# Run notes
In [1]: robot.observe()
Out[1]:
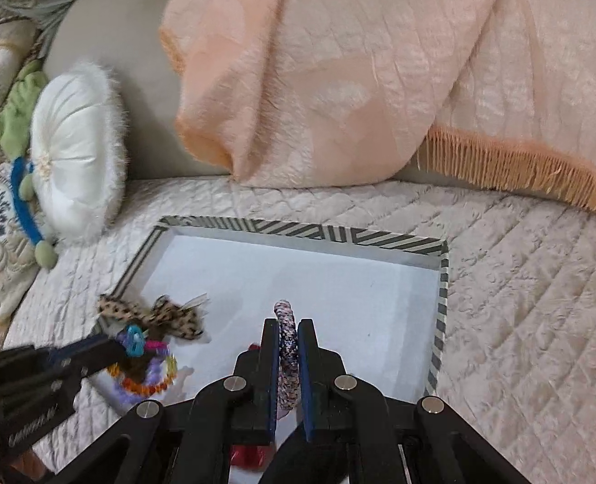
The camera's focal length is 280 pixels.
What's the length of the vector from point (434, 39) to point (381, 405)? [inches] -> about 9.8 inches
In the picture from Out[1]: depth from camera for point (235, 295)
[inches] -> about 10.5 inches
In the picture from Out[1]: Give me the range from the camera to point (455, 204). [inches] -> about 10.4 inches
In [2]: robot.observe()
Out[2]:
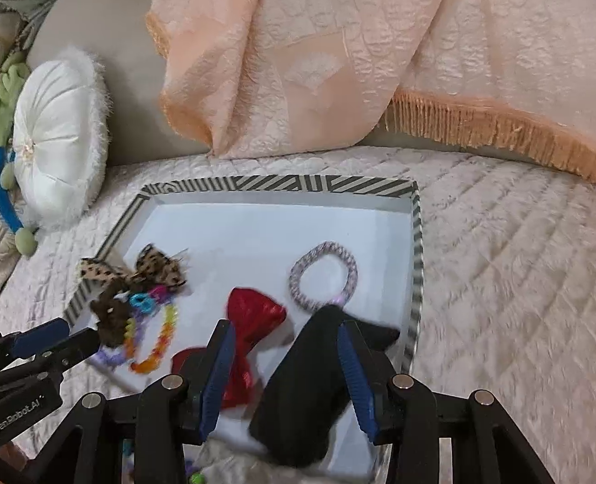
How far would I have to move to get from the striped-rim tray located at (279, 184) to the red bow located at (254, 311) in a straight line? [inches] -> about 5.2 inches
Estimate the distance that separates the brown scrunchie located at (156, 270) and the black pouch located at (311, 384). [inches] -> about 7.1 inches
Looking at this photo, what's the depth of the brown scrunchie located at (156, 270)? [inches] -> about 9.4 inches
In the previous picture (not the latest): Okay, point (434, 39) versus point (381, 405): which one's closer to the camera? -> point (381, 405)
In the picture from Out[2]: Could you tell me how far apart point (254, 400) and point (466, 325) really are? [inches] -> about 6.4 inches
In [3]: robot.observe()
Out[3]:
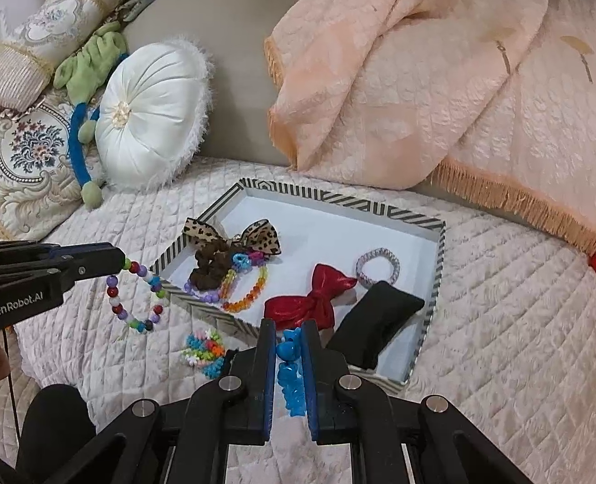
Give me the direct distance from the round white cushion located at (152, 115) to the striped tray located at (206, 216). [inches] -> about 11.3 inches
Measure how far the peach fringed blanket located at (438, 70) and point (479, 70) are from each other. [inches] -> about 2.5 inches
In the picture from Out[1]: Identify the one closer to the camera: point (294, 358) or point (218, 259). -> point (294, 358)
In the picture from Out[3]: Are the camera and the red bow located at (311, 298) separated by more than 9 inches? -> yes
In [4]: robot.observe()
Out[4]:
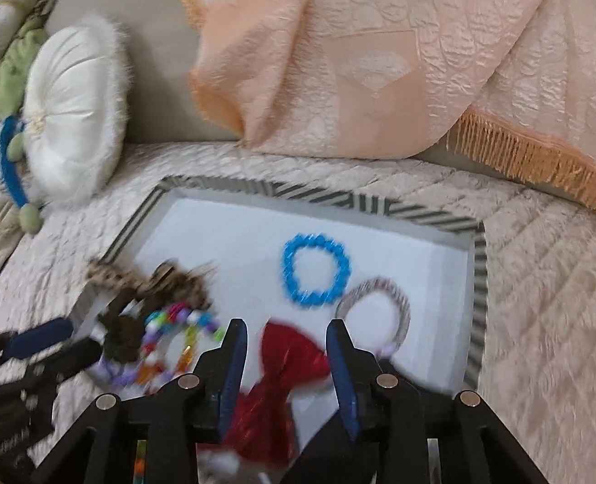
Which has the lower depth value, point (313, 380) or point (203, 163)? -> point (313, 380)
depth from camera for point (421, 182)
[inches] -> about 10.7 inches
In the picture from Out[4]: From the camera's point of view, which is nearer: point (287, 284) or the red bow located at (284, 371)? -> the red bow located at (284, 371)
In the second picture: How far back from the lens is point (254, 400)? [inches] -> about 6.8 inches
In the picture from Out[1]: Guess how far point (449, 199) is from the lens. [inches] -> about 10.7 inches
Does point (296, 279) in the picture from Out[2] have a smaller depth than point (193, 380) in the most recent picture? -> no
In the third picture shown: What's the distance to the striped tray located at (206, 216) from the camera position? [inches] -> about 16.1 inches
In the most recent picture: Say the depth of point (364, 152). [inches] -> about 11.4 inches
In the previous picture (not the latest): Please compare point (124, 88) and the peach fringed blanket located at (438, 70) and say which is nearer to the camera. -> the peach fringed blanket located at (438, 70)
